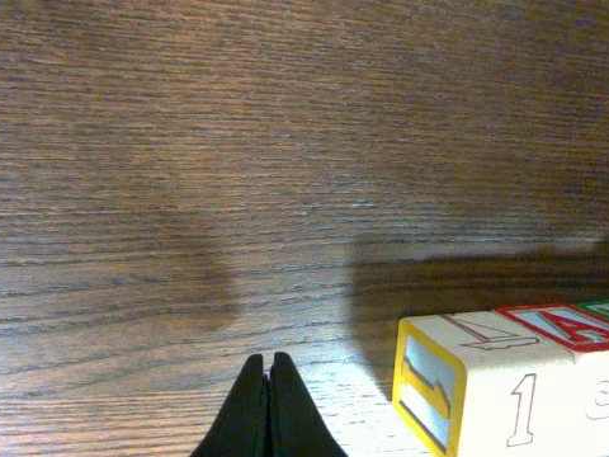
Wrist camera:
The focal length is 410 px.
Q: camera to point (397, 217) distance pls
[millimeters] Tell me briefly.
A: The range from the camera to point (397, 217) is 118 millimetres.
Q: Find the distance between point (196, 208) and the camera. [millimeters] Tell me briefly.
A: The distance between the lens and point (196, 208) is 101 millimetres.
Q: Is it more than 50 millimetres from the camera to point (467, 71)?
A: yes
Q: Based on this photo, what's the distance between point (236, 272) and point (412, 80)? [millimeters] Tell me briefly.
A: The estimated distance from point (412, 80) to point (236, 272) is 69 millimetres.
Q: depth from camera for point (412, 80)
[millimeters] Tell me briefly.
A: The z-distance from the camera to point (412, 80) is 112 millimetres.
